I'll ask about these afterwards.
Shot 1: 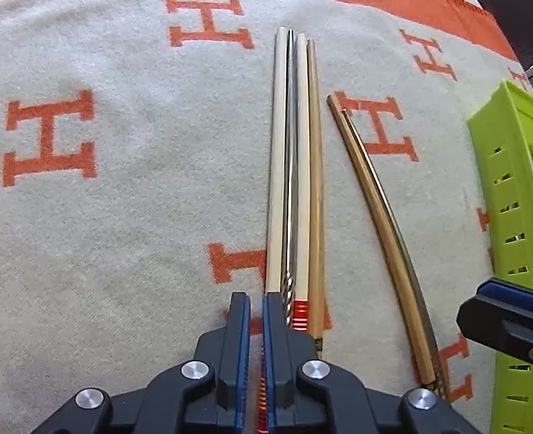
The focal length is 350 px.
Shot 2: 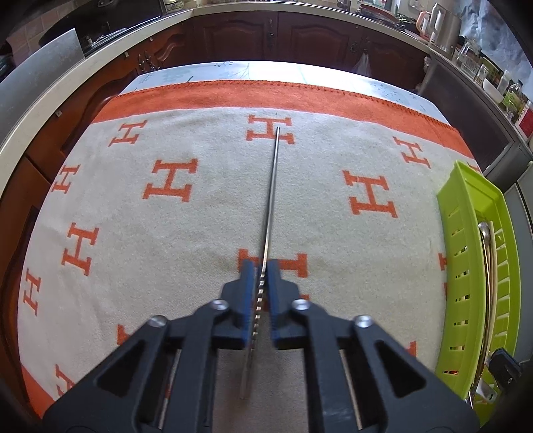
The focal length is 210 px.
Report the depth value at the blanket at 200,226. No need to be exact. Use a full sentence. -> The picture puts the blanket at 200,226 at a depth of 0.14 m.
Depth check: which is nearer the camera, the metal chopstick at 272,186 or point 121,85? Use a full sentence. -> The nearer to the camera, of the metal chopstick at 272,186 and point 121,85, is the metal chopstick at 272,186.
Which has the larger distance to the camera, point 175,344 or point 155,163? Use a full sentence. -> Comparing how far point 175,344 and point 155,163 are from the camera, the farther is point 155,163.
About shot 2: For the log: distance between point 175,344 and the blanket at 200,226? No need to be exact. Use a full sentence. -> Measured point to point, point 175,344 and the blanket at 200,226 are 0.09 m apart.
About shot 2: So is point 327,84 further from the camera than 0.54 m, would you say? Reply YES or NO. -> NO
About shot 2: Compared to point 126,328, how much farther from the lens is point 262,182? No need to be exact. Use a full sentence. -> Subtracting the depth of point 126,328 from that of point 262,182 gives 0.06 m.
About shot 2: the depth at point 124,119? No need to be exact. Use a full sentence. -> Point 124,119 is at a depth of 0.22 m.
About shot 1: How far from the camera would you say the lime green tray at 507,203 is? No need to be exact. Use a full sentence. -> The picture puts the lime green tray at 507,203 at a depth of 0.18 m.
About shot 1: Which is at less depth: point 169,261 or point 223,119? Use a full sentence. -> Out of point 169,261 and point 223,119, closest to the camera is point 169,261.
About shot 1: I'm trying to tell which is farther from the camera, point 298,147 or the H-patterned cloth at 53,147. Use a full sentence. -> As for point 298,147 and the H-patterned cloth at 53,147, the farther away is point 298,147.
